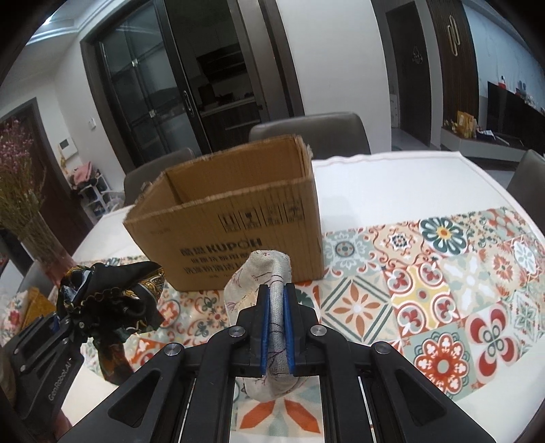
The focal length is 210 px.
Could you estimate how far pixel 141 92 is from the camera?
3.608ft

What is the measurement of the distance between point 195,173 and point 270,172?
0.12 meters

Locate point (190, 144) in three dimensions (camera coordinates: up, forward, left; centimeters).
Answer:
(71.2, 145.4, 67.5)

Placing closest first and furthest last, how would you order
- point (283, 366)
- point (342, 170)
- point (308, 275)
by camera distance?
point (283, 366) < point (308, 275) < point (342, 170)

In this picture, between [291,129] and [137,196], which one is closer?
[291,129]

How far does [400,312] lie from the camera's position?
0.21 metres

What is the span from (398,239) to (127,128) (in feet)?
6.51

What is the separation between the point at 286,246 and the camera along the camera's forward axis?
0.23 m

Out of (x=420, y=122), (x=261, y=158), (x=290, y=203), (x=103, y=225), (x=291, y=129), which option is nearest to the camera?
(x=290, y=203)

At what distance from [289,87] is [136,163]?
1.45 m

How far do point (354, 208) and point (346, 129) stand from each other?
1.114 ft

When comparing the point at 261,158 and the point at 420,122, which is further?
the point at 420,122

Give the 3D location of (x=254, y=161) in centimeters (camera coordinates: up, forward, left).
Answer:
(11.3, 30.6, 3.2)

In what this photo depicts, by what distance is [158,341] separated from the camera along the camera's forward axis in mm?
245

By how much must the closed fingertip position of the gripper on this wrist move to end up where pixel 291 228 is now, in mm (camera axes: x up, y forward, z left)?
(42, 79, -15)

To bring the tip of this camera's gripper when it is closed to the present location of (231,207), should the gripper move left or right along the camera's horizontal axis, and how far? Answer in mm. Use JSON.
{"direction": "left", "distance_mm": 42}

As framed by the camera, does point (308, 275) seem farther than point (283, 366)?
Yes

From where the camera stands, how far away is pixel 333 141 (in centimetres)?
57.9

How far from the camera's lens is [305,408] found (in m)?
0.16

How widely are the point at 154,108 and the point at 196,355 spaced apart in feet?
5.84

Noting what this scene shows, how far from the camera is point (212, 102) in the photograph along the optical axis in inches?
115.06

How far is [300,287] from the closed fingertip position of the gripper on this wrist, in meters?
0.15

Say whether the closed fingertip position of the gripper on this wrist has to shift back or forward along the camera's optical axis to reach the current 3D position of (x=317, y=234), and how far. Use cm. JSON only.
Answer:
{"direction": "forward", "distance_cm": 8.5}

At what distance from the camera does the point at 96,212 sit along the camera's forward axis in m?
1.49

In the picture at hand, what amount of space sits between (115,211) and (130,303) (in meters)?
0.83

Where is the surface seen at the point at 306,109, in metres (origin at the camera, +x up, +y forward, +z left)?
(0.787, 1.149, -0.191)

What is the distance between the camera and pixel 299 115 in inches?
46.35
